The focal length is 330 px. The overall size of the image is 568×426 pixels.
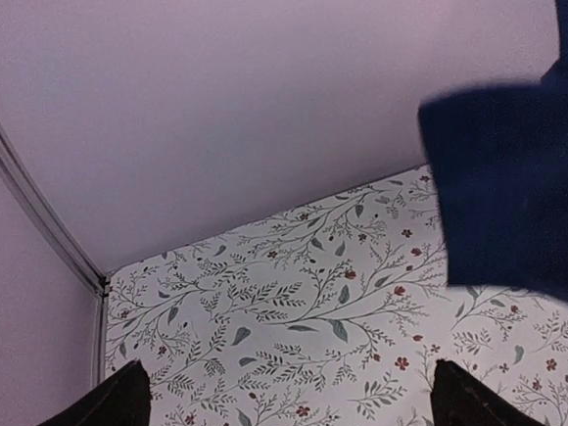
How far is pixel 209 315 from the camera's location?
1.490ft

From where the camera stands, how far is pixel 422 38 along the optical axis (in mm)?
468

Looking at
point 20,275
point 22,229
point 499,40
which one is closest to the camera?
point 20,275

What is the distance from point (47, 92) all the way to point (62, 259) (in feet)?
0.939

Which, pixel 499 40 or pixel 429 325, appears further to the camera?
pixel 499 40

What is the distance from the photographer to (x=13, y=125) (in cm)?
36.6

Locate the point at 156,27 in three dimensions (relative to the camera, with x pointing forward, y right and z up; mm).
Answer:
(364, -165, 238)

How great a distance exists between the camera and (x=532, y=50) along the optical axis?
53.0 cm

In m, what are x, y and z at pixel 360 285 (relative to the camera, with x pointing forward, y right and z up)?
(0.444, 0.106, -0.100)

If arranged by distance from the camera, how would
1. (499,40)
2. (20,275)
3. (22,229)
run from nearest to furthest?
(20,275) → (22,229) → (499,40)

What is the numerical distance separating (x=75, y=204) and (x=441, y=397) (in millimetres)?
556

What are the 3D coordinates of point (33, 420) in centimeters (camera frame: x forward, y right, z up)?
(27.2, -30.7, -25.2)

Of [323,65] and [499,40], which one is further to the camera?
[499,40]

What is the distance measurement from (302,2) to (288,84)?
124 mm

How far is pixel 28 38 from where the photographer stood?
12.13 inches

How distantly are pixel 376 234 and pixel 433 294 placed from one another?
136 mm

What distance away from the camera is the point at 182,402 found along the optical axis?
1.179ft

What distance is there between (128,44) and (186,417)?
0.475m

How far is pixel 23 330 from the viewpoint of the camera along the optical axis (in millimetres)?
332

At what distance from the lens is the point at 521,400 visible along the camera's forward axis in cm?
27.1

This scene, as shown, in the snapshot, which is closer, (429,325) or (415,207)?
(429,325)

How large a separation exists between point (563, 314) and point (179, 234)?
0.621 meters

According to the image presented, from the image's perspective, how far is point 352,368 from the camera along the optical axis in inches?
14.17
